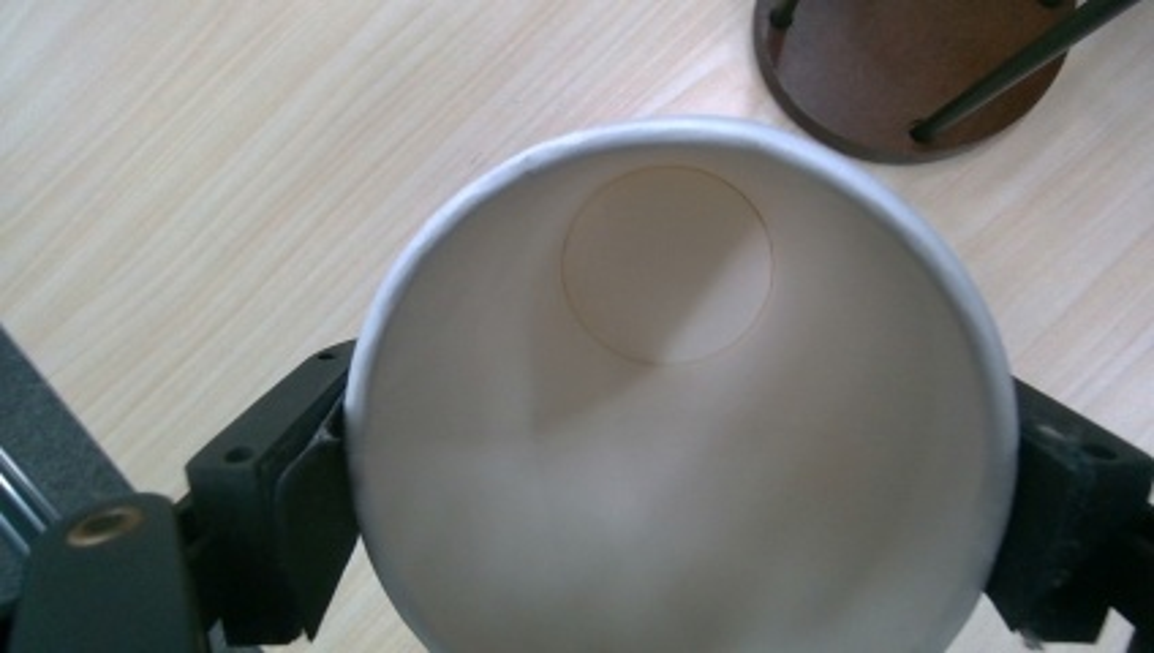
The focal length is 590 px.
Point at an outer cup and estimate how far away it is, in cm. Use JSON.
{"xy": [684, 428], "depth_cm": 12.2}
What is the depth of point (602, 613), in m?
0.090
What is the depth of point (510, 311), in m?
0.107
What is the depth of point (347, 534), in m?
0.075
